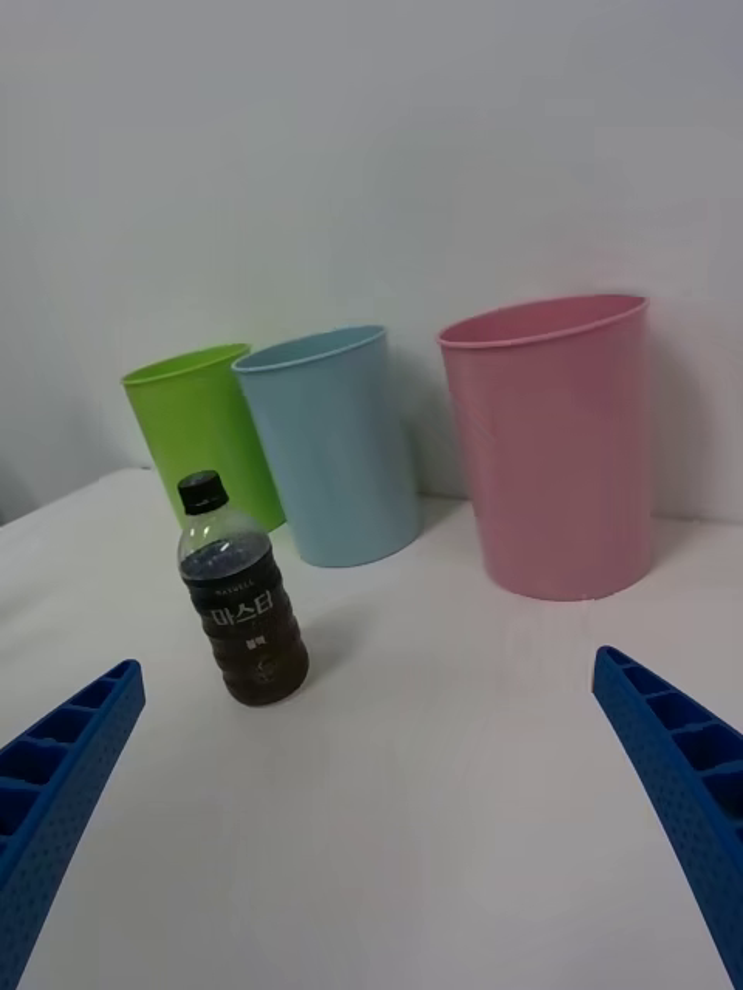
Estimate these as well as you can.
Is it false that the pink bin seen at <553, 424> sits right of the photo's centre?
No.
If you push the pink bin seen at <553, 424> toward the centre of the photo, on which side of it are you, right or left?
Right.
